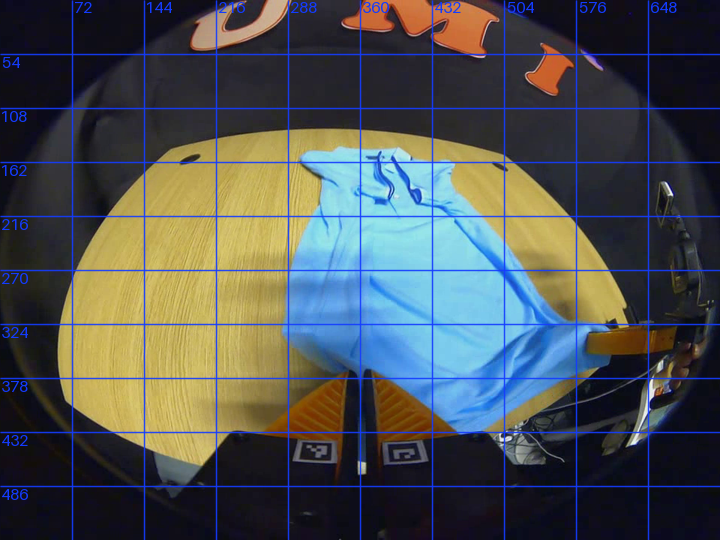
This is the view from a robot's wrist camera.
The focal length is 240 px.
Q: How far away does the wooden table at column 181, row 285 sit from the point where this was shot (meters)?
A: approximately 0.23 m
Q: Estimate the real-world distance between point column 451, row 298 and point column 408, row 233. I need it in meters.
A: approximately 0.12 m
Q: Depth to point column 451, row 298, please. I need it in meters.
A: approximately 0.26 m
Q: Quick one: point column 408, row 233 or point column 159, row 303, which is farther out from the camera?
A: point column 408, row 233
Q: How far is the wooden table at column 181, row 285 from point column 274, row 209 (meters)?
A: approximately 0.18 m
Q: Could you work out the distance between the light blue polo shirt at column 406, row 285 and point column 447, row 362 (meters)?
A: approximately 0.10 m
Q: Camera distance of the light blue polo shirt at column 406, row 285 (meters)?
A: approximately 0.26 m
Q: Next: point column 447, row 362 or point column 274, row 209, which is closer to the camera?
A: point column 447, row 362
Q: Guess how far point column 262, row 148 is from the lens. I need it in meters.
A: approximately 0.46 m
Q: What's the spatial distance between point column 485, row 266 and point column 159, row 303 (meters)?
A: approximately 0.42 m
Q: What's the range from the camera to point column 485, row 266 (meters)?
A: approximately 0.29 m
